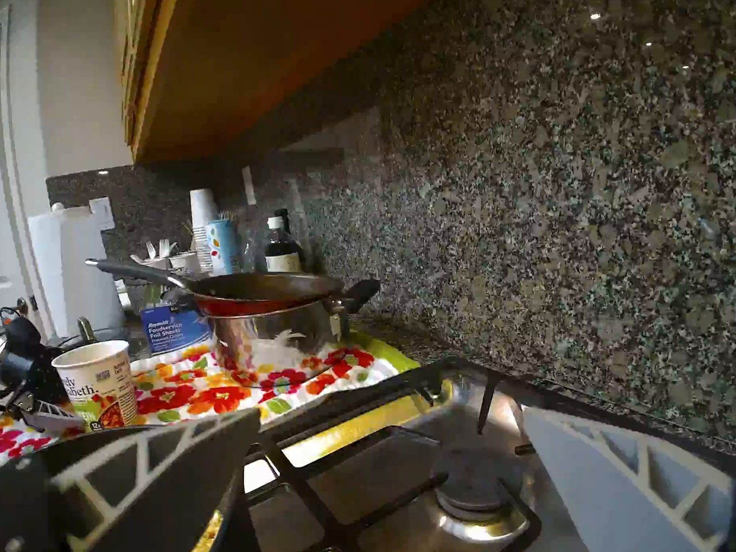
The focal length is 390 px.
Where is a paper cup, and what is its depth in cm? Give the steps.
Position in the image: (95, 374)
Opposite edges: (65, 391), (132, 381)
Size in the image = sqrt((132 - 65)^2 + (391 - 381)^2) = 68 px
Actual size: about 7.6 cm
Depth = focal length * actual size / size in the image = 390 * 7.6 / 68 = 43.6 cm
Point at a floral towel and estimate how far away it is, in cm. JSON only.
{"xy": [180, 385], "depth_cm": 52.2}
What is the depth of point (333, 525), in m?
0.237
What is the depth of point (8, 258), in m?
1.266
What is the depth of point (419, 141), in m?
0.512
